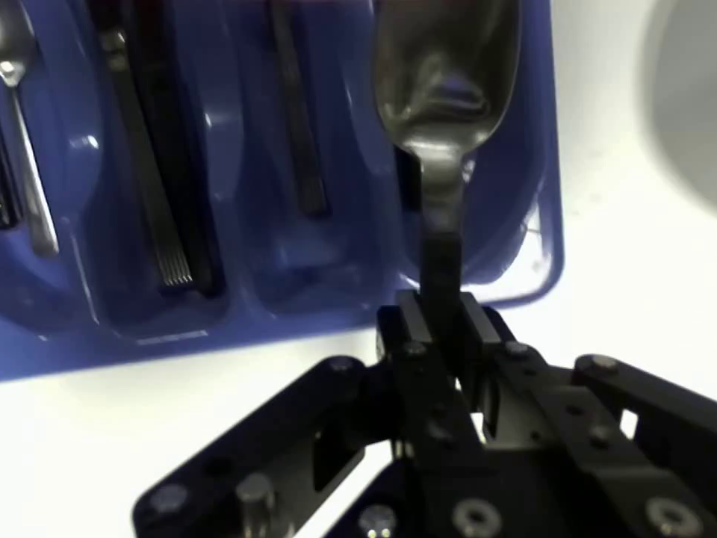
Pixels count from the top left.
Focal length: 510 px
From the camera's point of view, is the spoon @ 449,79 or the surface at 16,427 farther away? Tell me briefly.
My answer is the surface at 16,427.
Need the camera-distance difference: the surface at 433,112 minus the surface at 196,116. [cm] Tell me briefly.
Approximately -9.9 cm.
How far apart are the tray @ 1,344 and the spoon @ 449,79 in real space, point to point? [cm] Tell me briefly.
22.1 cm or so.
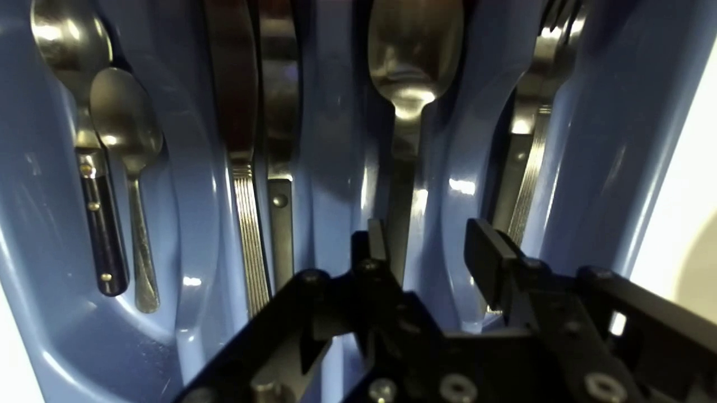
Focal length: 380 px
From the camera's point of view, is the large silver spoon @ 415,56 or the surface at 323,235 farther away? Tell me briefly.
My answer is the surface at 323,235.
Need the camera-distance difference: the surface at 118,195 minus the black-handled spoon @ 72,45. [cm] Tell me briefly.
Approximately 3.5 cm.
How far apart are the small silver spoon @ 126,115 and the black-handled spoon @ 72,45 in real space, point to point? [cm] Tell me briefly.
3.4 cm or so.
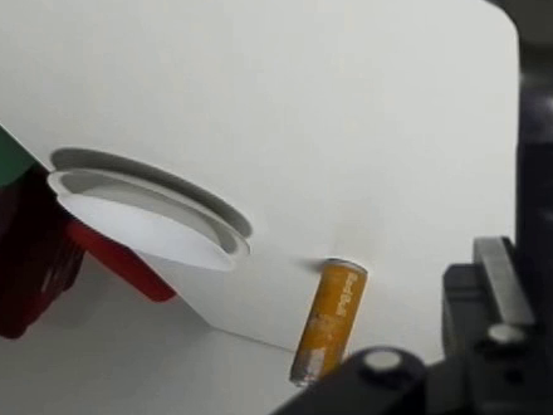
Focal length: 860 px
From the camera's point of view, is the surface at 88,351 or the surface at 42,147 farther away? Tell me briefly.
My answer is the surface at 88,351.
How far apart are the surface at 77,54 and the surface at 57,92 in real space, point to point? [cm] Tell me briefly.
11.8 cm or so.
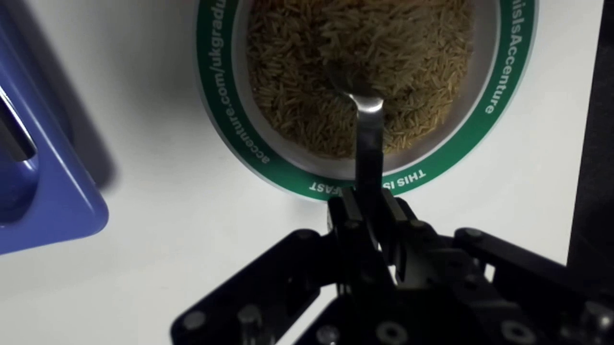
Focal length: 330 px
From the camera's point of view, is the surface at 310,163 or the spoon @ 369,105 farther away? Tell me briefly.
My answer is the surface at 310,163.
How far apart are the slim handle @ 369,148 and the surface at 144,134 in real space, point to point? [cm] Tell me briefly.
15.3 cm or so.
